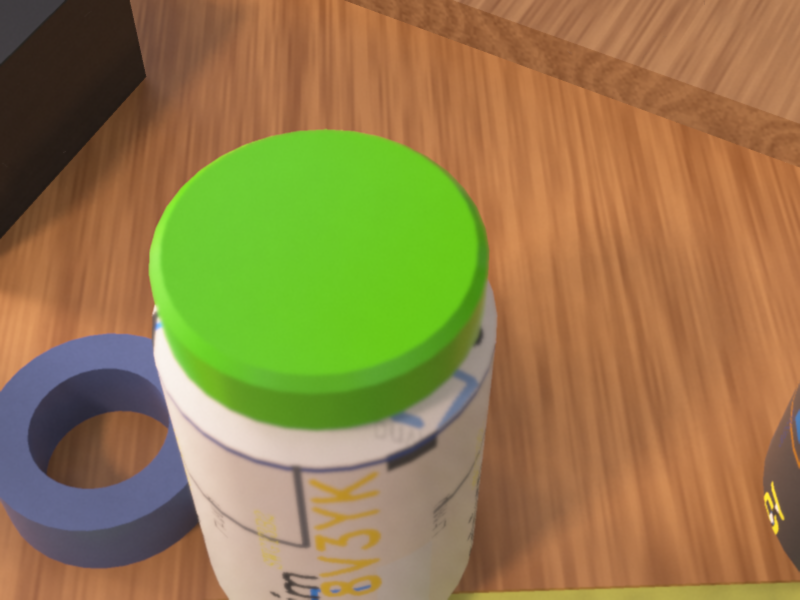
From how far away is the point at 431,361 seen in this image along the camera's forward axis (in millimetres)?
191

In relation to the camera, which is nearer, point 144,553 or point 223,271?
point 223,271

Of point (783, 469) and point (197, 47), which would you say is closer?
point (783, 469)

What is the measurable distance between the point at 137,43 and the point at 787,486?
22.3cm

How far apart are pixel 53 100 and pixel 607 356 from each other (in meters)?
0.165

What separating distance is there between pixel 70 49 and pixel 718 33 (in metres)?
0.188

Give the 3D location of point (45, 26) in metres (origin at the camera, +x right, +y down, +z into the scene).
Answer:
(-0.093, -0.072, 0.322)

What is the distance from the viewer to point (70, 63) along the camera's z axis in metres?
0.339

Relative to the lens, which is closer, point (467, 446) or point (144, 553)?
point (467, 446)

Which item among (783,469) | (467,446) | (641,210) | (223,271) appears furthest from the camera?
(641,210)

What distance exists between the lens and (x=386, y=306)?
19.4cm

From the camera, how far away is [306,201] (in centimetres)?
20.7

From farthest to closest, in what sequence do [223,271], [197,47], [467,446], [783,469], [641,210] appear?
1. [197,47]
2. [641,210]
3. [783,469]
4. [467,446]
5. [223,271]

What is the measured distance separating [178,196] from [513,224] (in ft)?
0.495

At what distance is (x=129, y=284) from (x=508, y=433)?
109mm

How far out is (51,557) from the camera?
0.281 metres

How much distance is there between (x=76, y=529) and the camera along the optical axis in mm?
265

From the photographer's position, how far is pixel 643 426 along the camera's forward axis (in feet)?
0.995

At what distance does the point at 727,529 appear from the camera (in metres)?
0.287

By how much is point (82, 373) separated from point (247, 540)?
0.081 metres

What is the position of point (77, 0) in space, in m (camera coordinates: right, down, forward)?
(-0.087, -0.081, 0.331)

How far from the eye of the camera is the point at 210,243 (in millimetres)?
201

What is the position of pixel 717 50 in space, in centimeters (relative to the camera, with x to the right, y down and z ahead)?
(9.4, -7.4, 36.3)
